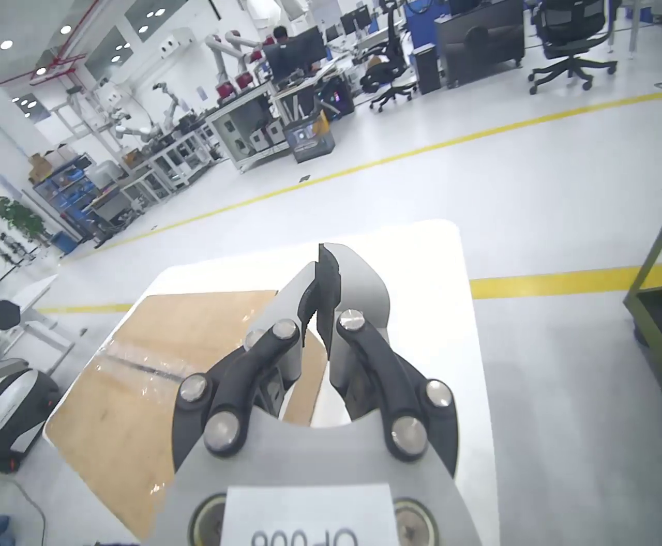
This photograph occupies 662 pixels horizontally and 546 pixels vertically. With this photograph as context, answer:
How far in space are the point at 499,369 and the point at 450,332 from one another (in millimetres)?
664

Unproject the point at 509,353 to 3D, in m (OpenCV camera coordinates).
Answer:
(0.646, 0.308, 0.806)

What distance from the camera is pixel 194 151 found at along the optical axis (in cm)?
490.0

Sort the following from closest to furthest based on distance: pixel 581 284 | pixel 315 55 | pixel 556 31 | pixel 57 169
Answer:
pixel 581 284, pixel 556 31, pixel 315 55, pixel 57 169

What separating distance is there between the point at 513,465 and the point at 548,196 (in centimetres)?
121.8

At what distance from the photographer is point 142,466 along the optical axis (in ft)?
0.687

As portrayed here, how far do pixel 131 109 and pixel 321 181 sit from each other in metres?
5.387

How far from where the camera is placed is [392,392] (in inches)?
2.54

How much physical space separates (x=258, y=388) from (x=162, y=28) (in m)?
7.713

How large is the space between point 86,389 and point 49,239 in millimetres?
7298

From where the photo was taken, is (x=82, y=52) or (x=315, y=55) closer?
(x=315, y=55)

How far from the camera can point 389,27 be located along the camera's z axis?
274.2 centimetres

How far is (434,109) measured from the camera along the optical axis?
251.9 centimetres

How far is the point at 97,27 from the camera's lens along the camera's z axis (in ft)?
15.691

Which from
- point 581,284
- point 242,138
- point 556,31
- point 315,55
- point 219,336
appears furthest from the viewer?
point 242,138

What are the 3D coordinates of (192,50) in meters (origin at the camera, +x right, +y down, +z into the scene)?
(-2.757, -4.621, 5.089)

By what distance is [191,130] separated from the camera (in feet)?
16.253

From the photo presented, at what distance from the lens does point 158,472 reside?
19.9 centimetres

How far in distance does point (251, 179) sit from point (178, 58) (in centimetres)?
441.9

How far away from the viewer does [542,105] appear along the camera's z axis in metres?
1.754

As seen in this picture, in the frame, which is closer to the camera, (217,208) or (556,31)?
(556,31)

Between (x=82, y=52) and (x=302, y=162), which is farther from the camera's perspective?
(x=82, y=52)

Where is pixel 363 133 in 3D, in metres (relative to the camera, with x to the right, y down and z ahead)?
(0.496, -1.501, 2.828)
